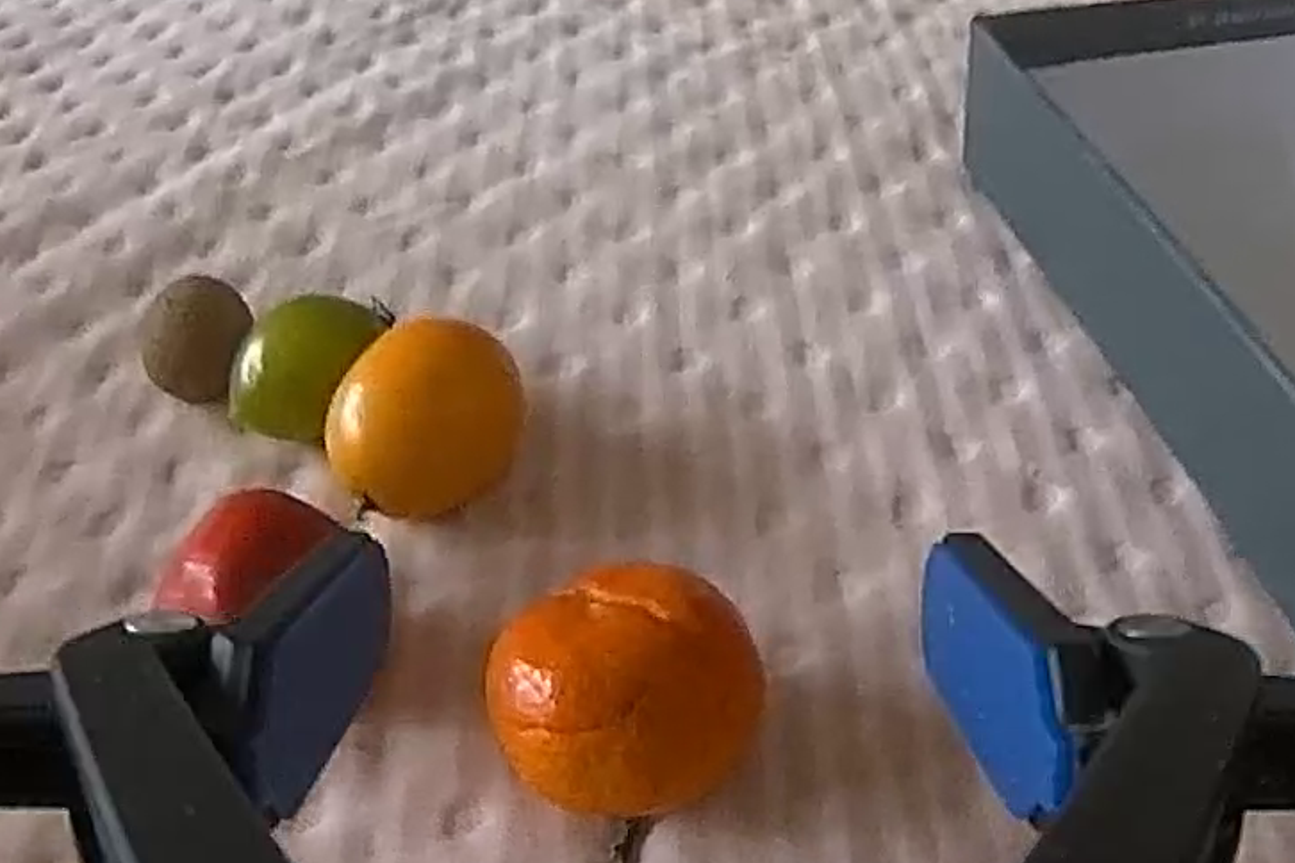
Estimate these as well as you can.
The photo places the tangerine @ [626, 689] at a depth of 17 centimetres.
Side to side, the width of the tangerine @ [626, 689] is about 4 centimetres.
